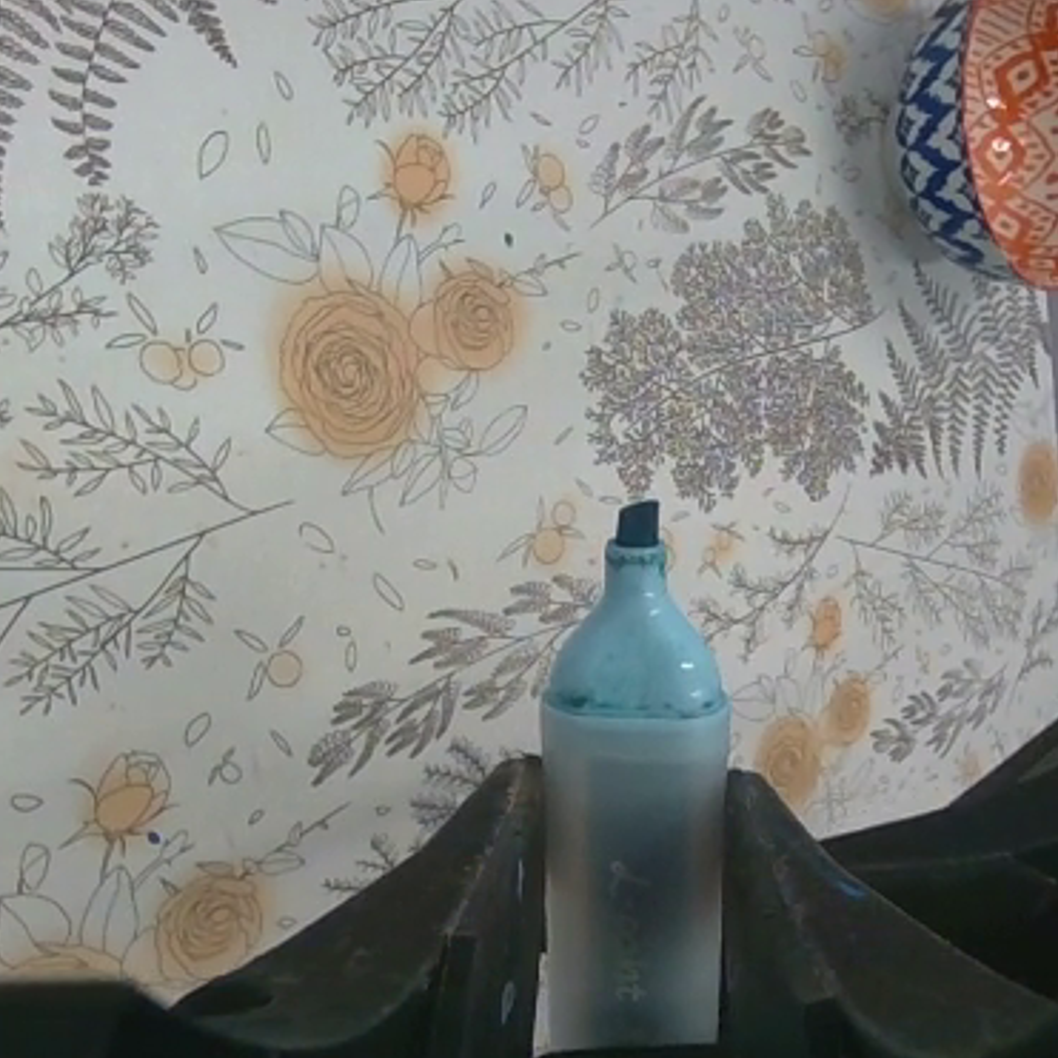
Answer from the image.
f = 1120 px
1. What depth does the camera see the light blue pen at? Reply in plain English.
As far as I can tell, the light blue pen is 0.137 meters from the camera.
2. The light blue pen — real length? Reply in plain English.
Measured along its longest side, the light blue pen is about 0.071 meters.
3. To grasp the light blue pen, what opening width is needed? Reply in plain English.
A gripper closing on the light blue pen needs an opening of about 0.023 meters.
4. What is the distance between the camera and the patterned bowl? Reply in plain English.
As far as I can tell, the patterned bowl is 0.447 meters from the camera.
